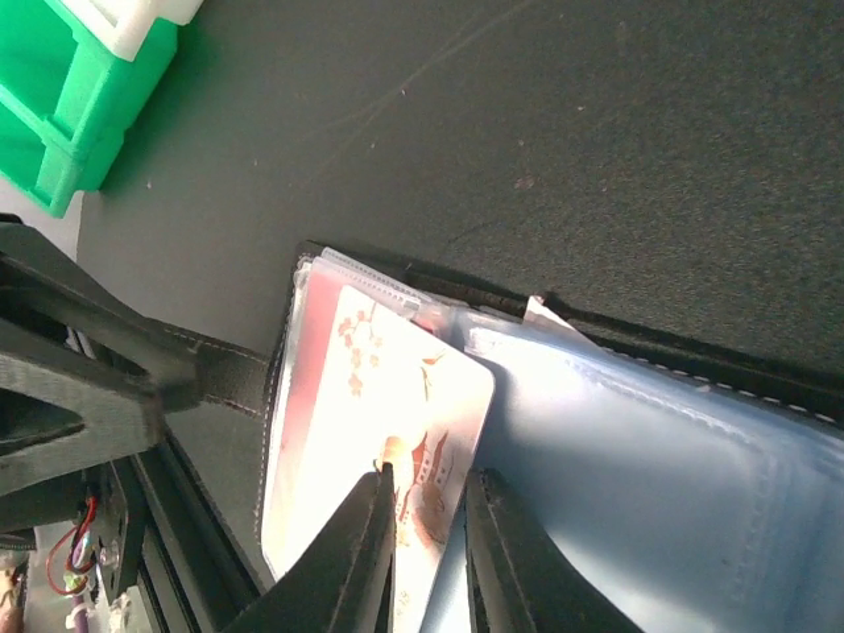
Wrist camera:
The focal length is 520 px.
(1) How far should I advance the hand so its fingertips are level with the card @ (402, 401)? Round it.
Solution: 2 cm
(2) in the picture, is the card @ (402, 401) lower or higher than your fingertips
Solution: higher
